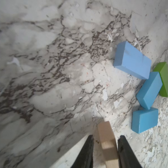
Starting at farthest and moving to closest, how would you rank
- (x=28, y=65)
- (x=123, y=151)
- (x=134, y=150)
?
1. (x=134, y=150)
2. (x=28, y=65)
3. (x=123, y=151)

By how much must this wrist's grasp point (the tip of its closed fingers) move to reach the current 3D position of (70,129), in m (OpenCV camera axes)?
(-0.034, -0.008, 0.009)

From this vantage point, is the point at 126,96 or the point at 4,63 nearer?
the point at 4,63

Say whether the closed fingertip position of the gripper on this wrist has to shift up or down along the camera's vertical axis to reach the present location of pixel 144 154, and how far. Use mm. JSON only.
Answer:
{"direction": "down", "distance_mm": 76}

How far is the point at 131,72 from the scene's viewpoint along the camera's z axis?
118 millimetres

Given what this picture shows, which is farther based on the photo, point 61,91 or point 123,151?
point 61,91

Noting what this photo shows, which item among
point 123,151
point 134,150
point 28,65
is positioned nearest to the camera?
point 123,151

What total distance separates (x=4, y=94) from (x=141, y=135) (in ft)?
0.63

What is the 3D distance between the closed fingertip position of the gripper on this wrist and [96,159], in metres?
0.04

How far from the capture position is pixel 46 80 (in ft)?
0.29

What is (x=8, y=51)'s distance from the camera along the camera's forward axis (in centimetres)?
8.0

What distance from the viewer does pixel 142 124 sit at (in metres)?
0.13

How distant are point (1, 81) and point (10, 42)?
0.03m

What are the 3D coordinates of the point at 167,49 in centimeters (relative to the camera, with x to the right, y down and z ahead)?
(18.2, -7.2, 17.2)

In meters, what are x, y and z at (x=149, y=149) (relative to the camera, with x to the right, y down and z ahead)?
(0.135, 0.127, 0.166)

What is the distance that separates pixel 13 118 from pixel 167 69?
22.1 centimetres

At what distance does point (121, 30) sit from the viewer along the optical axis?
0.390 feet

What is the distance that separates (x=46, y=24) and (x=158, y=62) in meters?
0.19

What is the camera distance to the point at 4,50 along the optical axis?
7.9 centimetres

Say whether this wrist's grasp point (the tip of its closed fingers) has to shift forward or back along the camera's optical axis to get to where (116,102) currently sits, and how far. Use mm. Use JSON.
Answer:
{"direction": "forward", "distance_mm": 30}

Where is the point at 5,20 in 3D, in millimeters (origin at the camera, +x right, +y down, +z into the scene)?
(-51, -41, 79)

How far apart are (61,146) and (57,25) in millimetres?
105

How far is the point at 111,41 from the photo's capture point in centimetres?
11.3

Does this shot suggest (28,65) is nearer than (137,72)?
Yes

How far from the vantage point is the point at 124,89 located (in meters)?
0.13

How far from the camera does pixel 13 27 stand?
0.08 meters
